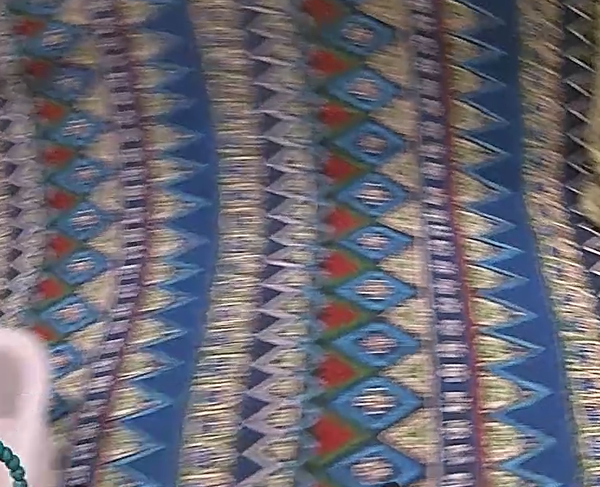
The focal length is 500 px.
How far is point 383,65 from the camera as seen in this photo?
31.5 cm

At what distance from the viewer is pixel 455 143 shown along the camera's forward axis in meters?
0.33

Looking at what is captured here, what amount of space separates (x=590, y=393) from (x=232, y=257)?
0.24 metres

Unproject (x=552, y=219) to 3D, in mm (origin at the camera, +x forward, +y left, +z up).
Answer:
(313, -174, 25)

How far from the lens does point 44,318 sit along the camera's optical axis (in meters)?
0.33

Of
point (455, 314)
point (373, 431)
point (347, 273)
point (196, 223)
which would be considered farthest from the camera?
point (196, 223)

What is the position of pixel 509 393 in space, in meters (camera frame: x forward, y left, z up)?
(0.238, -0.112, -0.073)

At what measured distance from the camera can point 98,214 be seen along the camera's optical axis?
1.167 feet

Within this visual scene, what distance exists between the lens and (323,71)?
0.32 m

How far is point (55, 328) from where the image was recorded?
322mm

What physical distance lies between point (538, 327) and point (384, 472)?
0.403ft

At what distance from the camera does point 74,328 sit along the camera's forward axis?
0.32m

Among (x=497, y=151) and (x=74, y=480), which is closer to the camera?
(x=74, y=480)

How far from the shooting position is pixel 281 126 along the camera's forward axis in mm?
335

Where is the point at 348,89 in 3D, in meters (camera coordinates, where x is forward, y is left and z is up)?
(0.324, -0.034, 0.105)

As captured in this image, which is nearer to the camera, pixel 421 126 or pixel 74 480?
pixel 74 480

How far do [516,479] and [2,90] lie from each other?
442 mm

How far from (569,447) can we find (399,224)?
0.18 meters

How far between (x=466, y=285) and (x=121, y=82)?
0.888ft

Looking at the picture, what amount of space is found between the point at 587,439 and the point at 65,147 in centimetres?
39.8

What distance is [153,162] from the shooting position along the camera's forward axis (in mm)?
351

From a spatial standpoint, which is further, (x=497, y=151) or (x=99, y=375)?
(x=497, y=151)

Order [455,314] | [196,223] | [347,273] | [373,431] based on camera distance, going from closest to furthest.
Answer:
[373,431] → [455,314] → [347,273] → [196,223]
